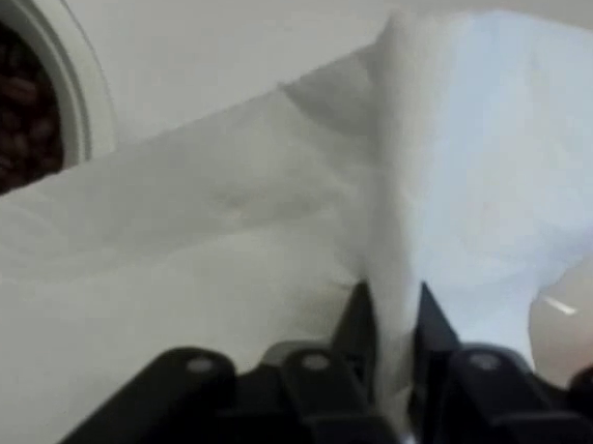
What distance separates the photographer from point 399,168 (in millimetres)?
159

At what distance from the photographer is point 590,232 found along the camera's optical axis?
0.570 ft

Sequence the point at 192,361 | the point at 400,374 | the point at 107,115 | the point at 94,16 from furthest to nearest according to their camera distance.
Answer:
the point at 94,16
the point at 107,115
the point at 400,374
the point at 192,361

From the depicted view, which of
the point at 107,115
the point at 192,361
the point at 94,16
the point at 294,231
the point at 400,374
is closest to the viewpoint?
the point at 192,361

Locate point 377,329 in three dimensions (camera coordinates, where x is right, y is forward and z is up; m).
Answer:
(0.016, 0.154, -0.022)

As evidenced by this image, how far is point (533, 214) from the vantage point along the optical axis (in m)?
0.17

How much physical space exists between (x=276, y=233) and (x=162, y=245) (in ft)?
0.09

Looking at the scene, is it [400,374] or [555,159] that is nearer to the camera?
[400,374]

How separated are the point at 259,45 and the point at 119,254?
0.475ft

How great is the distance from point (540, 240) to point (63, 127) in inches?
6.59

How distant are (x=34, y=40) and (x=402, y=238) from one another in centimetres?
15.5

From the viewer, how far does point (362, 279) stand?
6.54 inches

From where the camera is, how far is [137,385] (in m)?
0.11

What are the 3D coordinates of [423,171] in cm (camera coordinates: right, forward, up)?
(2.6, 15.9, 1.0)

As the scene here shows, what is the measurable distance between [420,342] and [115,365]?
0.07 meters

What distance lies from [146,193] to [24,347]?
45 millimetres

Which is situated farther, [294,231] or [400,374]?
[294,231]

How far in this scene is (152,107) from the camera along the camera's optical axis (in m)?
0.29

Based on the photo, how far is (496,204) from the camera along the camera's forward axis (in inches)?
6.70

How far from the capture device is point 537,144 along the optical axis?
0.567ft

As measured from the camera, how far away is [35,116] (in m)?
0.27

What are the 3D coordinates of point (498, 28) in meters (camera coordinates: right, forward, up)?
(0.042, 0.165, 0.041)

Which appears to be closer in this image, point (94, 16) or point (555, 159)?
point (555, 159)
